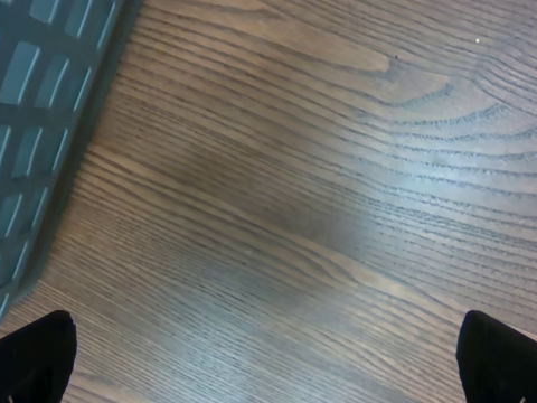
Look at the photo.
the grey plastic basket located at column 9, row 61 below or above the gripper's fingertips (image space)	above
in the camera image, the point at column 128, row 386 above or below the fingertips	below
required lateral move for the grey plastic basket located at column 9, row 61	left
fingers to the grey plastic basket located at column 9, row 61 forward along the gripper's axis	3.3 in
